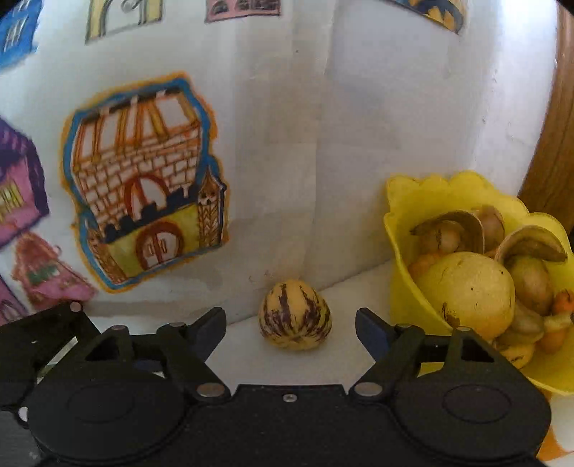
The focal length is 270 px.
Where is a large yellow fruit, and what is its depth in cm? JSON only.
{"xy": [293, 313], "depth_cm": 15.2}
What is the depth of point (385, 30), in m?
0.12
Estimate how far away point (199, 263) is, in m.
0.16
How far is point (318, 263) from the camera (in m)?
0.21
